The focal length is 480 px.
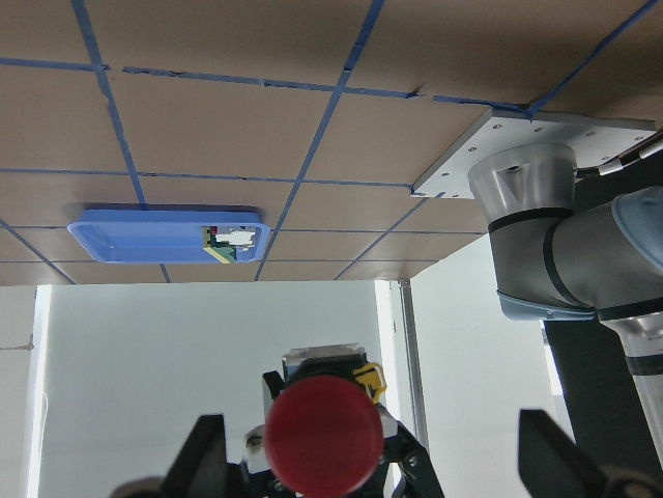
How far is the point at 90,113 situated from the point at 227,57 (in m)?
0.184

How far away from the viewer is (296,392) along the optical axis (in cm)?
15.3

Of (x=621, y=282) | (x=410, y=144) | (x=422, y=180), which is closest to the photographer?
(x=621, y=282)

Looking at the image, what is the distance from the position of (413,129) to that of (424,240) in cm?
53.8

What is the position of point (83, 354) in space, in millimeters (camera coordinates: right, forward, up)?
(-1161, 2183, -495)

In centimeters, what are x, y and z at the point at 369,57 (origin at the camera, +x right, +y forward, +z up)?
(3.1, 47.2, 18.5)

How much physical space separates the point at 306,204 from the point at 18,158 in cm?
42.6

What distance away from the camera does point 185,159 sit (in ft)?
2.116

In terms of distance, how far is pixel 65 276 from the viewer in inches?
46.78

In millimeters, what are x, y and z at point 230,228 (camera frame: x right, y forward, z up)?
(-190, 850, 30)

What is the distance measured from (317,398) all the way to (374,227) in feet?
2.824

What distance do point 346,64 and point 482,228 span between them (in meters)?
0.680

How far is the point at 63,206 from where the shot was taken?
766 millimetres

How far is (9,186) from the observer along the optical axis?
68.0 centimetres

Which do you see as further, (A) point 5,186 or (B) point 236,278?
(B) point 236,278

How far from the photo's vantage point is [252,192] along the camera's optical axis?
0.769 meters

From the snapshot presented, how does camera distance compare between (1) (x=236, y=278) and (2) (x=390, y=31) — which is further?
(1) (x=236, y=278)

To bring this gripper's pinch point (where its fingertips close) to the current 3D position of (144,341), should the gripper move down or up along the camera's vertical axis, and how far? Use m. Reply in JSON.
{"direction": "down", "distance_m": 0.386}

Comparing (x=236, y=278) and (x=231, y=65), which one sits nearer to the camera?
(x=231, y=65)

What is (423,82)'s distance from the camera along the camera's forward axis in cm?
52.0

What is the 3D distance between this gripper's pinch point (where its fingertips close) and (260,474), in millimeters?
79

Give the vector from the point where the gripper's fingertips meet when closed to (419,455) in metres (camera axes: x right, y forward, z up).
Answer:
(0.030, 0.078, -0.044)

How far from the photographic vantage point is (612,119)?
0.627 meters

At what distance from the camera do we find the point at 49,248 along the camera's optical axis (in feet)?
3.172

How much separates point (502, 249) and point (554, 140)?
16.4cm

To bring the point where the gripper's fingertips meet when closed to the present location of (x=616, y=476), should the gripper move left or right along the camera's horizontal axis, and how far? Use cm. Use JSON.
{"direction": "right", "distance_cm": 5.4}

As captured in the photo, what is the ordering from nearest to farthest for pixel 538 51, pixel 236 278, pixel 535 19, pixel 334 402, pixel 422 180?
1. pixel 334 402
2. pixel 535 19
3. pixel 538 51
4. pixel 422 180
5. pixel 236 278
